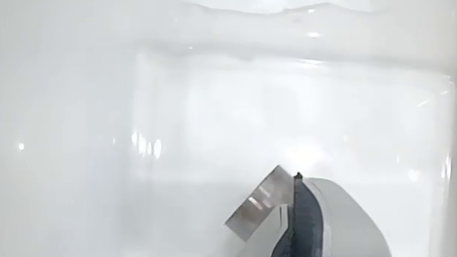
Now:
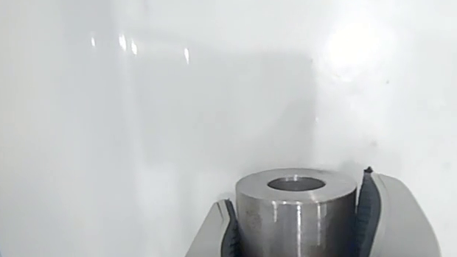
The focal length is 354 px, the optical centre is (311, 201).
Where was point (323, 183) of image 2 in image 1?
out of view
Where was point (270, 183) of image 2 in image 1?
out of view
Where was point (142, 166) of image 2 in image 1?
out of view
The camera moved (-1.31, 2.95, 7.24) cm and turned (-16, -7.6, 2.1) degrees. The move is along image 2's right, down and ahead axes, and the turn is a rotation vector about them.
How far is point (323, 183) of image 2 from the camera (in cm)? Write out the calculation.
Match in image 1: out of view, so can't triangulate
Depth ≈ 11.5 cm
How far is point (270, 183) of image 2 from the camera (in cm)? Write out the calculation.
Match in image 1: out of view, so can't triangulate
Depth ≈ 11.5 cm
